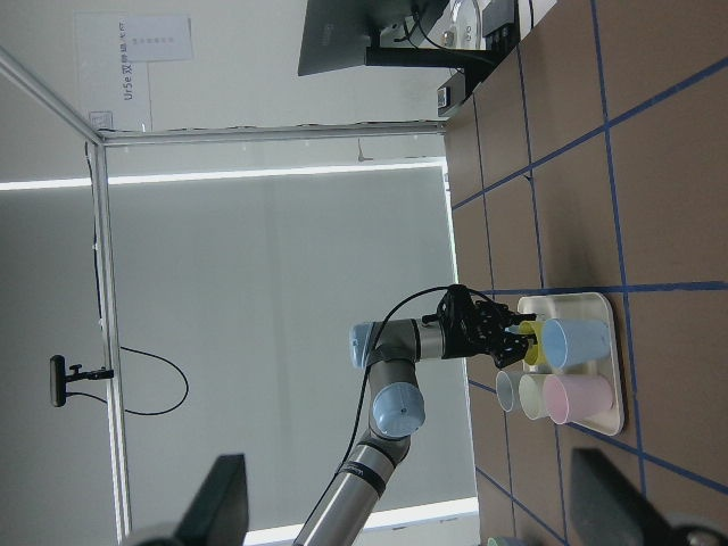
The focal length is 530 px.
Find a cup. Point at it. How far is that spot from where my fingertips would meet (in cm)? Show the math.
Where the fingertips would meet: pixel (406, 467), depth ≈ 16.0 cm
Cup: pixel (572, 397), depth ≈ 78.8 cm
Ahead = object depth − fingertip depth = 78.8 − 16.0 = 62.8 cm
Right of the fingertips ≈ 29.2 cm
Down from the fingertips ≈ 13.2 cm
Total distance = √(ahead² + right² + down²) = √(62.8² + 29.2² + 13.2²) = 70.5 cm
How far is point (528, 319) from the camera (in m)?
0.948
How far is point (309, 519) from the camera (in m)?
0.760
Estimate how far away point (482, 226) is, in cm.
126.7
